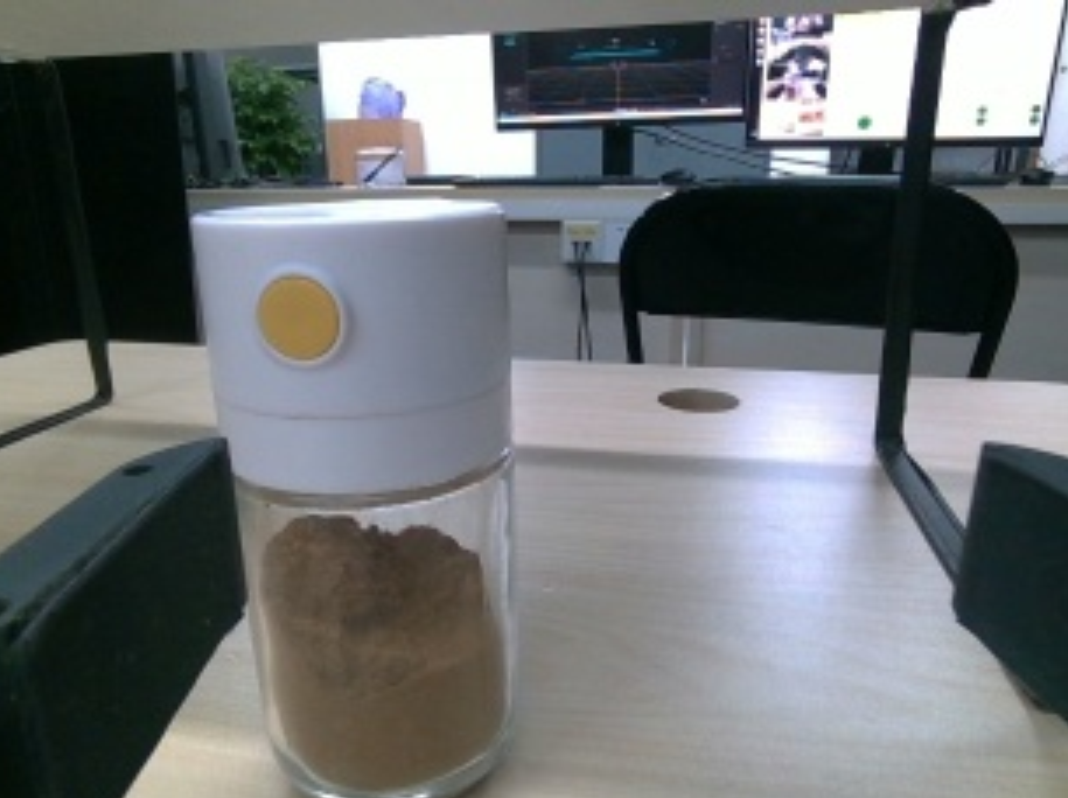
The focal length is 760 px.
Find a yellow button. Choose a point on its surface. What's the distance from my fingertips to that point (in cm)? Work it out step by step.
Where the fingertips would meet: pixel (586, 461), depth ≈ 11.2 cm
Yellow button: pixel (299, 316), depth ≈ 12.5 cm
Ahead = object depth - fingertip depth = 12.5 - 11.2 = 1.3 cm
Right of the fingertips ≈ -4.6 cm
Down from the fingertips ≈ -2.3 cm
Total distance = sqrt(ahead^2 + right^2 + down^2) = sqrt(1.3^2 + (-4.6)^2 + (-2.3)^2) = 5.3 cm
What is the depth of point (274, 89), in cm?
421.3
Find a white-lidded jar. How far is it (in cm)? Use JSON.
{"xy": [351, 288], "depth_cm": 12.5}
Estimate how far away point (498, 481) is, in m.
0.155
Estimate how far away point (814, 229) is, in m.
0.832
